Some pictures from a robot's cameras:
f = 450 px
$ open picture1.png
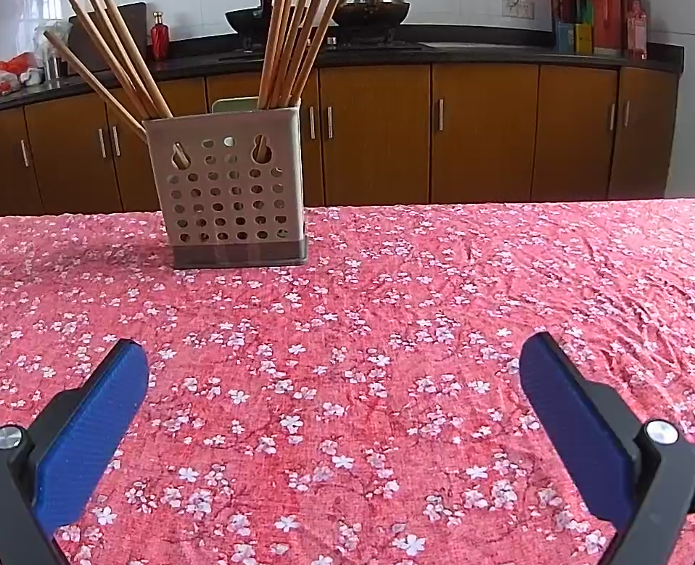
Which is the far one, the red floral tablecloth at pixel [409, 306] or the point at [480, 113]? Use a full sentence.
Between the red floral tablecloth at pixel [409, 306] and the point at [480, 113], the one lying at greater depth is the point at [480, 113].
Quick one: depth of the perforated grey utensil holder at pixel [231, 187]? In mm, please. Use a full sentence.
The camera sees the perforated grey utensil holder at pixel [231, 187] at a depth of 370 millimetres.
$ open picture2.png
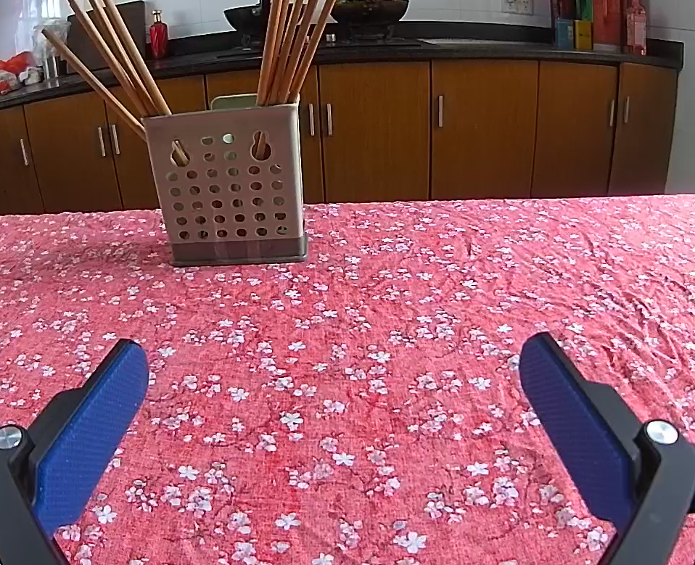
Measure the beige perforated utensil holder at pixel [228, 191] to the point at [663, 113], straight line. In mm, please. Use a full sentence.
The estimated distance from the point at [663, 113] to the beige perforated utensil holder at pixel [228, 191] is 1962 millimetres.
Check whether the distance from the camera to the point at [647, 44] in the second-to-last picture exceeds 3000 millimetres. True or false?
False.
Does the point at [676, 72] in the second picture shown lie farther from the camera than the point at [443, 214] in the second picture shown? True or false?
True.
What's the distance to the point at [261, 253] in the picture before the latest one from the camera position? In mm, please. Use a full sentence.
The z-distance from the camera to the point at [261, 253] in the picture before the latest one is 408 millimetres.
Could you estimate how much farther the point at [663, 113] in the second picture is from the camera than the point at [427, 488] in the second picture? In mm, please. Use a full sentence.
Along the depth axis, the point at [663, 113] in the second picture lies beyond the point at [427, 488] in the second picture by 1281 millimetres.
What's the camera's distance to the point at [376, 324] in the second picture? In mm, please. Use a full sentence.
The range from the camera to the point at [376, 324] in the second picture is 329 millimetres.
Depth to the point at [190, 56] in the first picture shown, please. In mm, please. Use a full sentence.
The point at [190, 56] in the first picture shown appears at a camera distance of 1727 millimetres.
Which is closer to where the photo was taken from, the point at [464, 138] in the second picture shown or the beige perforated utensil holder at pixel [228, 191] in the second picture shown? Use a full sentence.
Looking at the point at [464, 138] in the second picture shown and the beige perforated utensil holder at pixel [228, 191] in the second picture shown, the camera sits closer to the beige perforated utensil holder at pixel [228, 191] in the second picture shown.
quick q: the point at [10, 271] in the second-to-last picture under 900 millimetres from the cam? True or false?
True.
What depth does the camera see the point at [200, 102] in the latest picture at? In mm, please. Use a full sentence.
The distance from the camera to the point at [200, 102] in the latest picture is 1365 millimetres.
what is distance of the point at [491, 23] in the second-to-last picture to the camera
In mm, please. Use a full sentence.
Measured from the camera, the point at [491, 23] in the second-to-last picture is 1795 millimetres away.
